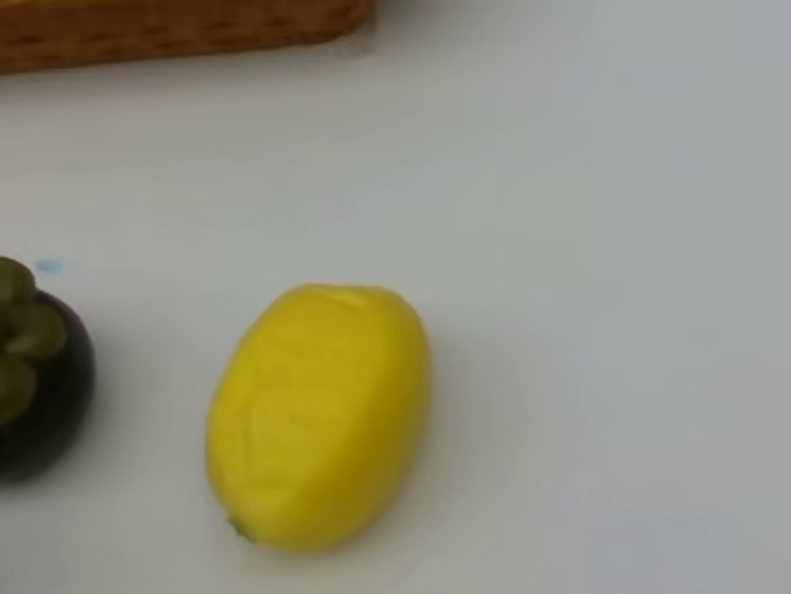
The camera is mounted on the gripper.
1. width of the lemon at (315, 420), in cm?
The span of the lemon at (315, 420) from edge to edge is 6.0 cm.
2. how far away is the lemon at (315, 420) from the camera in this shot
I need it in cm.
The lemon at (315, 420) appears at a camera distance of 37.7 cm.
